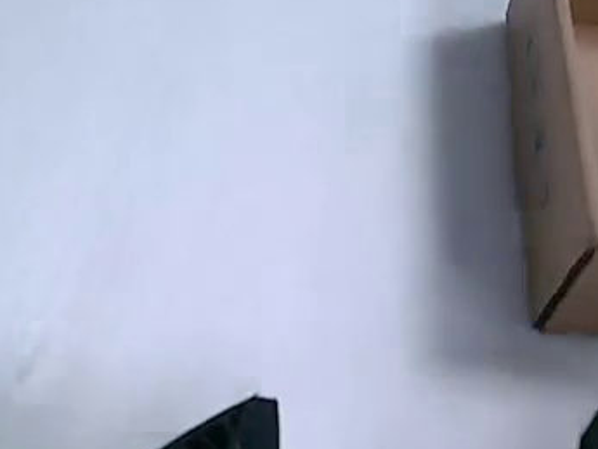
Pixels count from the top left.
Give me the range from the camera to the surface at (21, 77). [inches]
Maybe 10.1in.

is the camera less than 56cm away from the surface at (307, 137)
yep

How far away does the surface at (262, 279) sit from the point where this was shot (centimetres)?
Depth: 22.9cm.

